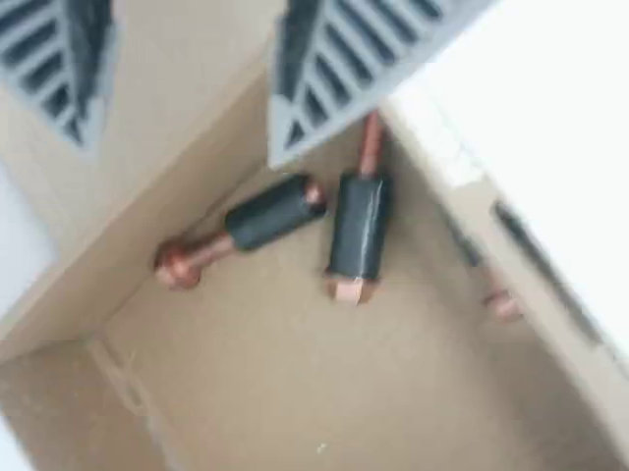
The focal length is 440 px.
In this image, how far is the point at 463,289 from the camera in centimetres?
20.7

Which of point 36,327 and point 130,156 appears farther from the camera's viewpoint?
point 130,156

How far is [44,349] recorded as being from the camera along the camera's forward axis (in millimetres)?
209

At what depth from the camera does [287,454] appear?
0.722 feet

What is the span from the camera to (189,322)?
0.230 meters

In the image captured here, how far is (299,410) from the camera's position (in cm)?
22.0

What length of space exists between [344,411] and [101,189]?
18.3cm

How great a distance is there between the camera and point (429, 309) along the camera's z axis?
0.691 feet

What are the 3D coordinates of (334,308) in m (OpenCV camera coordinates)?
(0.005, 0.036, 0.219)

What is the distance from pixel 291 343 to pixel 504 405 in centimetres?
10.4

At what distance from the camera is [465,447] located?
0.207m

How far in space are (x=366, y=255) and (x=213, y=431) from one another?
0.120 meters

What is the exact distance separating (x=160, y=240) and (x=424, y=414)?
0.150 m

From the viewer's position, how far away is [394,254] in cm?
21.4

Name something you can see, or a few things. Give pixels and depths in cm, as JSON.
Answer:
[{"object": "box floor", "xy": [294, 383], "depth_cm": 22.1}, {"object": "black sleeve", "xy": [266, 211], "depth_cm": 21.0}]

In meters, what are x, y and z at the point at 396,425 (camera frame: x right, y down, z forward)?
(0.034, 0.091, 0.213)
